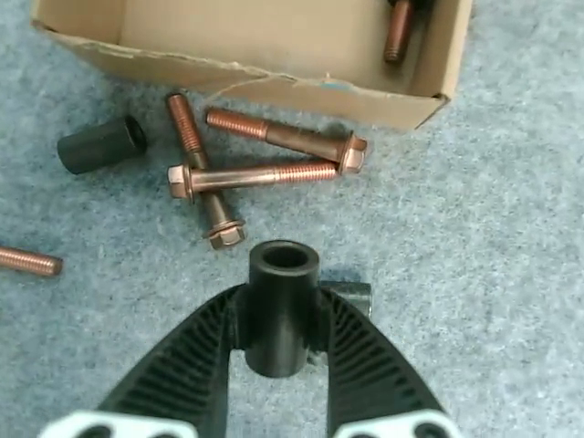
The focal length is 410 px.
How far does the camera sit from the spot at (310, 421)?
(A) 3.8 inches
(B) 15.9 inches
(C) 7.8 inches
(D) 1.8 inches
(C) 7.8 inches
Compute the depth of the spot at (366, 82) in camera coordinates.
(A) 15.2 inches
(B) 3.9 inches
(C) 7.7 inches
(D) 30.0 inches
(C) 7.7 inches
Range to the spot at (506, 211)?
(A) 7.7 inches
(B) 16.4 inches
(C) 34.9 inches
(A) 7.7 inches
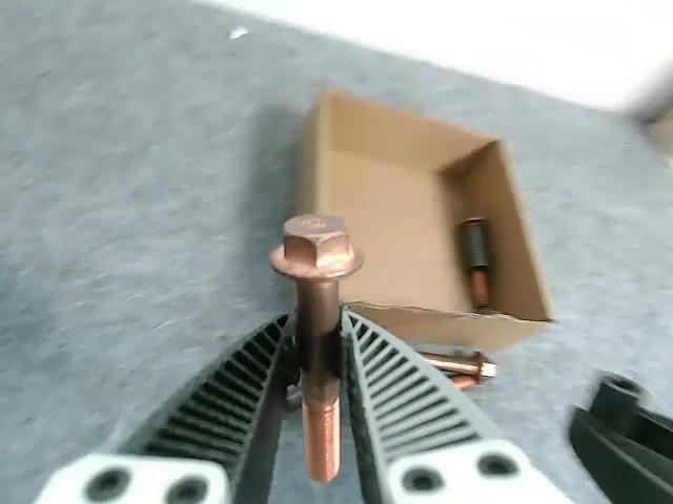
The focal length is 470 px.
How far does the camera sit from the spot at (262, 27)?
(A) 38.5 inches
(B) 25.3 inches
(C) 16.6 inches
(C) 16.6 inches
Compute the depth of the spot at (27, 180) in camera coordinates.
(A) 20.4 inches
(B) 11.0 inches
(B) 11.0 inches
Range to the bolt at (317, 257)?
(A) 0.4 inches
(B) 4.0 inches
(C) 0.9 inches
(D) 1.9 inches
(B) 4.0 inches
